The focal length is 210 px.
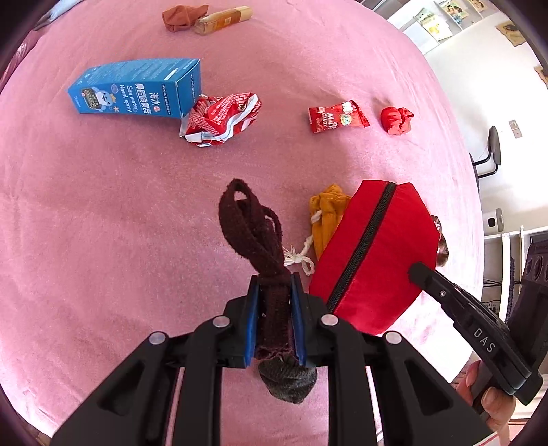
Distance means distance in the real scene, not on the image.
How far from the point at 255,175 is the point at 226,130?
58 mm

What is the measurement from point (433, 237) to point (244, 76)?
11.58 inches

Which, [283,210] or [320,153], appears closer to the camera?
[283,210]

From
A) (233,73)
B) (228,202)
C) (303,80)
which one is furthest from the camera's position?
(303,80)

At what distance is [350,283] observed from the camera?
169 millimetres

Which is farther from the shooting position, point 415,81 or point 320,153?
point 415,81

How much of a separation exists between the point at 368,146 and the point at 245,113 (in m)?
0.208

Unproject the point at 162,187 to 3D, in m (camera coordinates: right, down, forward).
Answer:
(-0.109, -0.041, 0.182)

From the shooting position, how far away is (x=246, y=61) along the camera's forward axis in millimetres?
232

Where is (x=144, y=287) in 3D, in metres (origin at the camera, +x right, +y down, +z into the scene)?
(-0.122, 0.054, 0.163)

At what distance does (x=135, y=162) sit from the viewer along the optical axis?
0.174 meters

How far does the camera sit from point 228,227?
0.306 feet

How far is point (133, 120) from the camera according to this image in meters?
0.176

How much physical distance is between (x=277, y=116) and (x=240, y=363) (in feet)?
0.833

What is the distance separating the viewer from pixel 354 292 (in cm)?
16.8

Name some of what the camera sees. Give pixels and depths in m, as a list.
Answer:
- blue nasal spray box [137, 89]: 0.132 m
- red crumpled wad [396, 120]: 0.287 m
- dark maroon sock [252, 228]: 0.104 m
- crumpled red-and-white wrapper [219, 118]: 0.163 m
- red milk candy packet [337, 117]: 0.242 m

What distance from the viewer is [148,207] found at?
0.574 ft

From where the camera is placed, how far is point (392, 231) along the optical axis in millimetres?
165
